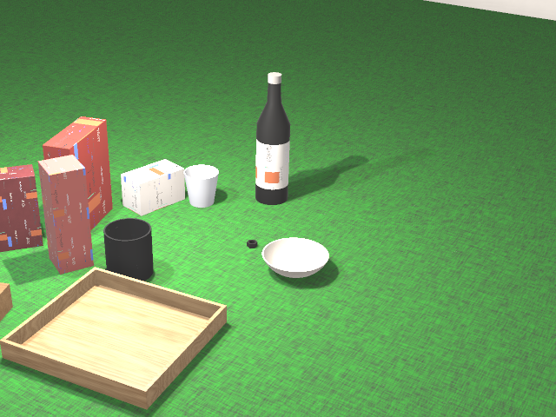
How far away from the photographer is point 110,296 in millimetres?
1545

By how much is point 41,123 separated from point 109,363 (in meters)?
1.124

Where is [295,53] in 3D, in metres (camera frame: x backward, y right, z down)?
(-2.965, 0.064, -0.558)

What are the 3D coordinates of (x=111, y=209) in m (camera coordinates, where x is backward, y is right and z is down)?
(-1.861, -0.375, 0.003)

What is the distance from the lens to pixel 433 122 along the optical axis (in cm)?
239.3

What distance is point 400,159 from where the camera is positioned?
215.4 cm

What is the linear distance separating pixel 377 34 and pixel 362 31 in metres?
0.064

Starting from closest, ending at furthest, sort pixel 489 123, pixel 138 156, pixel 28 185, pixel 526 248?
pixel 28 185 < pixel 526 248 < pixel 138 156 < pixel 489 123

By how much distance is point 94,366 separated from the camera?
53.64 inches

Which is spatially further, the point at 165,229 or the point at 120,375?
the point at 165,229

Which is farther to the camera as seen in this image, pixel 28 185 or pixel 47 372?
pixel 28 185

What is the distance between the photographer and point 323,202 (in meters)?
1.920

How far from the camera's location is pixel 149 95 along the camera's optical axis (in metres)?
2.536

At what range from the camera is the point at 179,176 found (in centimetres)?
187.8

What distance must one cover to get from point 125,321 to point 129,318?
1.3 centimetres

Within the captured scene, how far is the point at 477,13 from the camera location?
140.10 inches

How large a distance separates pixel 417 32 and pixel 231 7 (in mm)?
817
